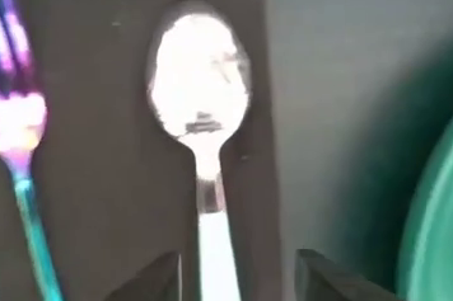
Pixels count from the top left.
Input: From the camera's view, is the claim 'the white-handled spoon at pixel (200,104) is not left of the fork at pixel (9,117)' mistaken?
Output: no
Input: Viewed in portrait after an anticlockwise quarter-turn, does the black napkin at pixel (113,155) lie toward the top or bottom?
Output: bottom
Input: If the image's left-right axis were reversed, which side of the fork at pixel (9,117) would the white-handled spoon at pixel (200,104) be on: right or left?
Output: left
